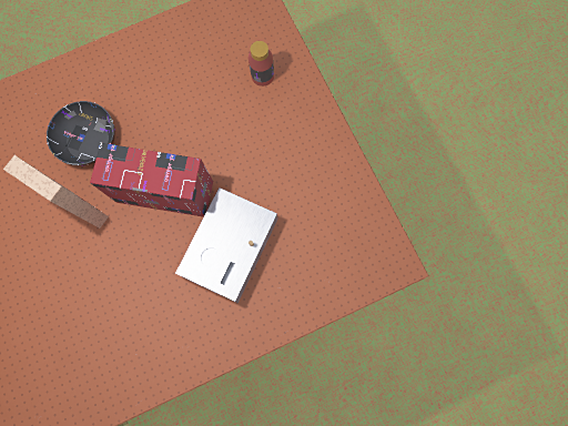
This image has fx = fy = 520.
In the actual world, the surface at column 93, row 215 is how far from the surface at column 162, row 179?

15.3 centimetres

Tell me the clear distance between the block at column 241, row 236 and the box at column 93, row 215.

16.2 centimetres

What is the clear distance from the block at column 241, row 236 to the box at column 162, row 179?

0.7 centimetres

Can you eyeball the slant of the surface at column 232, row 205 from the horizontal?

0 degrees

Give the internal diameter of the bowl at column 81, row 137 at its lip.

11.4 centimetres

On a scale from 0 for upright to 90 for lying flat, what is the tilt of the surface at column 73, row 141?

90 degrees

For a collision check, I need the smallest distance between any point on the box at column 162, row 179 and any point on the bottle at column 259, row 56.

19.8 centimetres

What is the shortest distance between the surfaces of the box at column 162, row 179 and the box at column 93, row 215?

2.7 centimetres

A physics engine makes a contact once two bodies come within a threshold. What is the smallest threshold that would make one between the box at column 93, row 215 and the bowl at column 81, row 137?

3.8 centimetres

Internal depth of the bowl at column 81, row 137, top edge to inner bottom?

3.3 centimetres

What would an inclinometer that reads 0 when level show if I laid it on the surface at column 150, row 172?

0 degrees

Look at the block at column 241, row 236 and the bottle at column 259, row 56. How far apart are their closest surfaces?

21.4 centimetres

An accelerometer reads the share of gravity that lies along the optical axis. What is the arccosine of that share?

13 degrees

